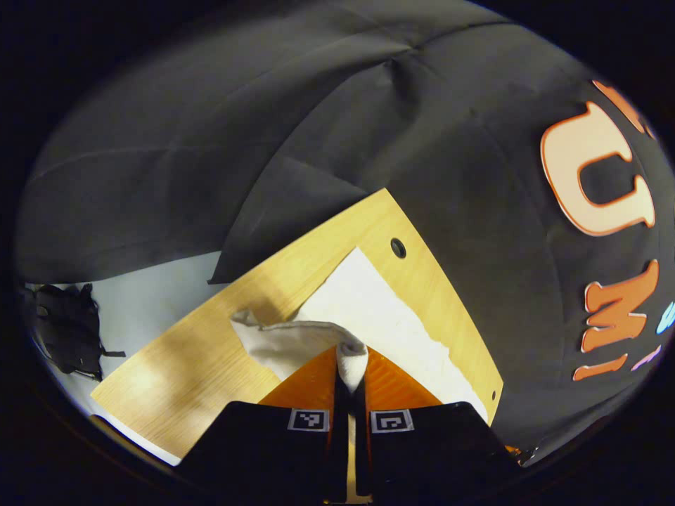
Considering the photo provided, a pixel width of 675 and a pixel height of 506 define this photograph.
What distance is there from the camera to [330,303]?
1.094 ft

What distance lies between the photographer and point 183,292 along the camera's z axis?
29.81 inches

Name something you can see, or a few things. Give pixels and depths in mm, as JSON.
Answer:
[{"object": "desk", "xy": [182, 372], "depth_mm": 166}, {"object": "white trousers", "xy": [386, 316], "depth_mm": 397}]

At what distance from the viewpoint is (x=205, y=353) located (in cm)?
19.6

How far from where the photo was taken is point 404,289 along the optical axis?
480 millimetres

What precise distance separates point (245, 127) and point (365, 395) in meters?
0.49

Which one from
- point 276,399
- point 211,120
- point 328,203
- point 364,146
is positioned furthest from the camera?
point 328,203

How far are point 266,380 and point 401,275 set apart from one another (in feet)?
1.24

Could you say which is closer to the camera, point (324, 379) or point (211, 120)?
point (324, 379)

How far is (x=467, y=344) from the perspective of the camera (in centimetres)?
57.5

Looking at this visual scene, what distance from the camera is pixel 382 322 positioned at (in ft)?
1.25

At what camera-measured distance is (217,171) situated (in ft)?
1.45

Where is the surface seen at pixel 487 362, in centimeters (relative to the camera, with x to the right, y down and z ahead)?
(57.5, 48.4, 62.8)

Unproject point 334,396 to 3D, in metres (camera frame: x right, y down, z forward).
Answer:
(-0.002, 0.068, 0.076)

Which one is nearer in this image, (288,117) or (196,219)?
(288,117)

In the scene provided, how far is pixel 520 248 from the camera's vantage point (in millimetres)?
456

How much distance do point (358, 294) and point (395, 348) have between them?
0.14 m

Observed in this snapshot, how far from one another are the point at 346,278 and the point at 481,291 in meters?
0.50
